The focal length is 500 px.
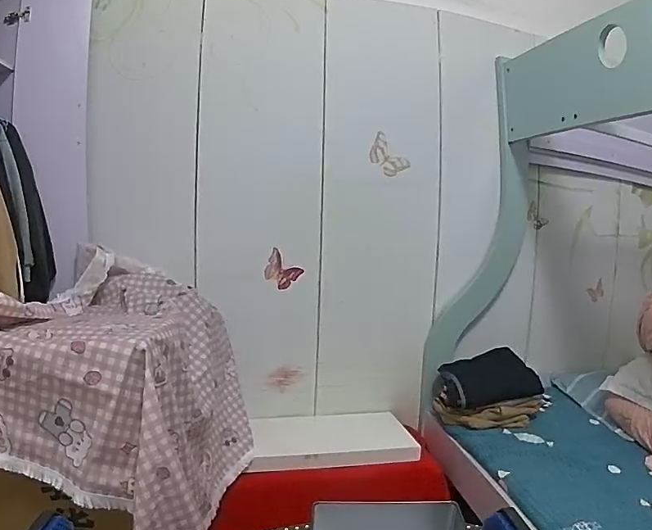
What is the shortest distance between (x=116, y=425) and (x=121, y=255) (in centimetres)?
84.2

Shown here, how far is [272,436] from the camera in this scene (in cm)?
150.4

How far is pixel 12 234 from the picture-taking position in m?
1.147

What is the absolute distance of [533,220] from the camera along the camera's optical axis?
176.4 cm

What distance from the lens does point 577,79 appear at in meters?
1.255

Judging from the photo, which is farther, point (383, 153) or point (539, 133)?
point (383, 153)

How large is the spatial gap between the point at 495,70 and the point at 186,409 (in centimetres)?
155.5

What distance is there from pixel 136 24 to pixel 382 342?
1.378m

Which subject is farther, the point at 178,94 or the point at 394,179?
the point at 394,179

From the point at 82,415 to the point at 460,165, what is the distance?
1.422 meters

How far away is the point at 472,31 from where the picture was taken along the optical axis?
5.549ft

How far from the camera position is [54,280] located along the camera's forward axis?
4.648 feet

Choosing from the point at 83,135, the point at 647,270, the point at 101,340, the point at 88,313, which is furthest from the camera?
the point at 647,270

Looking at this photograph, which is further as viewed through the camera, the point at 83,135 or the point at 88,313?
the point at 83,135

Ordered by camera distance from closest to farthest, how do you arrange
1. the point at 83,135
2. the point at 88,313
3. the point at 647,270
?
the point at 88,313 < the point at 83,135 < the point at 647,270

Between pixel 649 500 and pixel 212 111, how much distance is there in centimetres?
168.7

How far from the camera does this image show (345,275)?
5.504 feet

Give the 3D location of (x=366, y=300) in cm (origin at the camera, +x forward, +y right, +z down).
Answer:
(169.4, 13.4, 11.6)

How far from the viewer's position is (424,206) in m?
1.701

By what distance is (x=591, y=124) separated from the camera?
1.229 metres

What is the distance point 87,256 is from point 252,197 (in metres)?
0.549

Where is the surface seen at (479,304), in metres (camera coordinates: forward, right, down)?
(1.730, 0.543, 0.123)

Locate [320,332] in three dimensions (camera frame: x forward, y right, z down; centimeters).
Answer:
(167.7, -1.9, 22.6)
